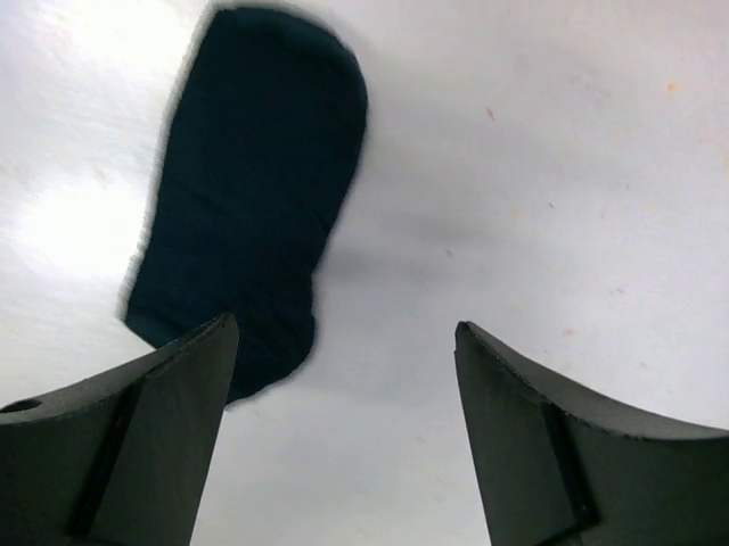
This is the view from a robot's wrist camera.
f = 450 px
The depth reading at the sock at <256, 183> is 21cm.
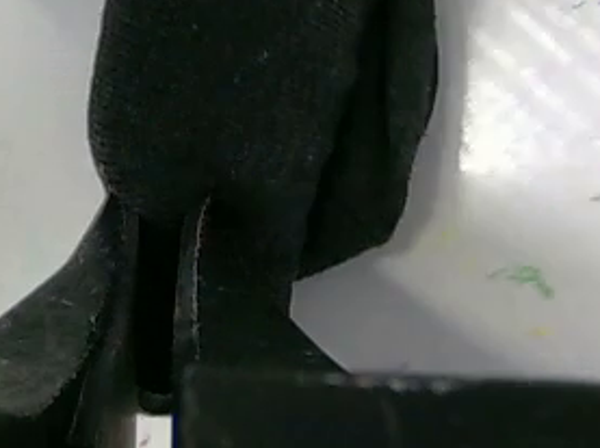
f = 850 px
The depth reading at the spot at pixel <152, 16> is 13cm.
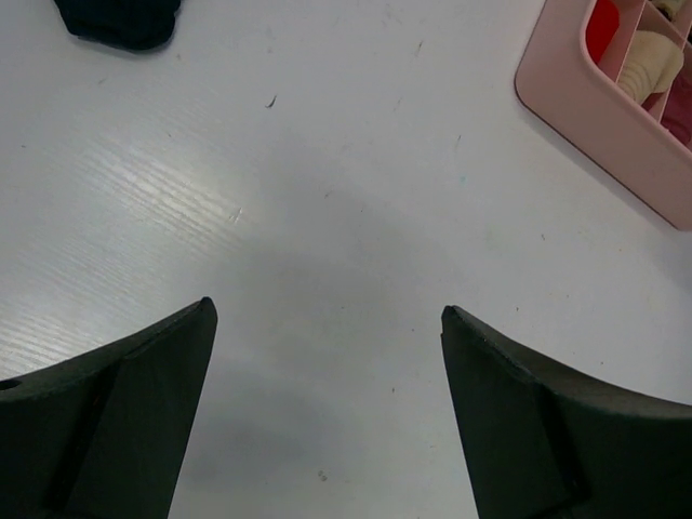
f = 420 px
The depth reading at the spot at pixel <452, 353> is 14cm.
